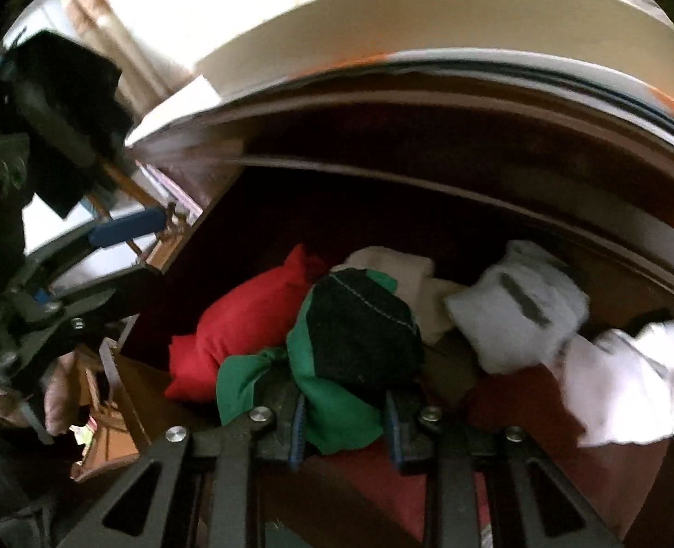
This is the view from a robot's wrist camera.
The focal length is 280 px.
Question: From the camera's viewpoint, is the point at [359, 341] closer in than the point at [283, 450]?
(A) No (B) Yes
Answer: (A) No

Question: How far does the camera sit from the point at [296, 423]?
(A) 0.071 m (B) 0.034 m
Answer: (A) 0.071 m

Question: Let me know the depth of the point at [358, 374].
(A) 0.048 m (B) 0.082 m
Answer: (B) 0.082 m

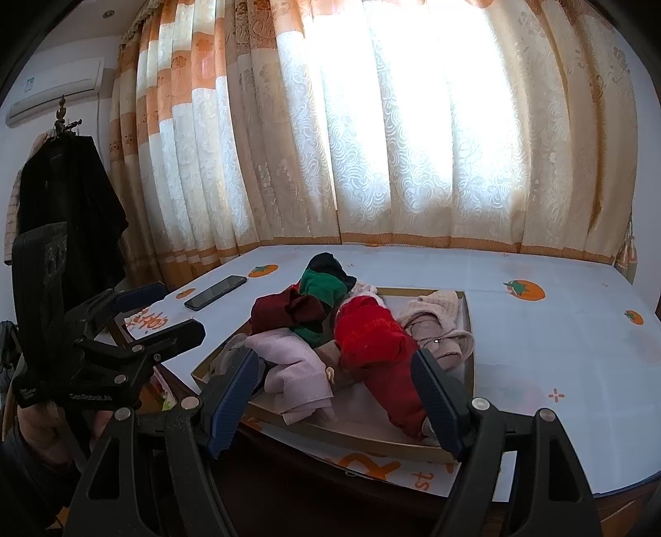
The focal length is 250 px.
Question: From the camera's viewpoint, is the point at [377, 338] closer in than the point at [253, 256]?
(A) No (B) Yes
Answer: (B) Yes

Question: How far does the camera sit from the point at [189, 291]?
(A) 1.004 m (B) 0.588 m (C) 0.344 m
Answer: (B) 0.588 m

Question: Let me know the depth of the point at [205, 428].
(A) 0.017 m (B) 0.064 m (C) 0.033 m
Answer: (B) 0.064 m

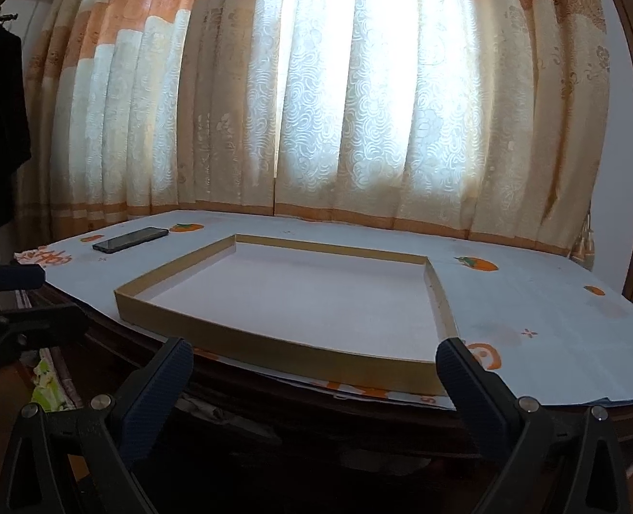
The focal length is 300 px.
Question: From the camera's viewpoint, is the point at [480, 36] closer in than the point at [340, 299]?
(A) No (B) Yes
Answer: (A) No

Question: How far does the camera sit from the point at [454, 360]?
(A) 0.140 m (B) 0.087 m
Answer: (B) 0.087 m

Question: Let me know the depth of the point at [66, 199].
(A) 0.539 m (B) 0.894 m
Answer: (B) 0.894 m

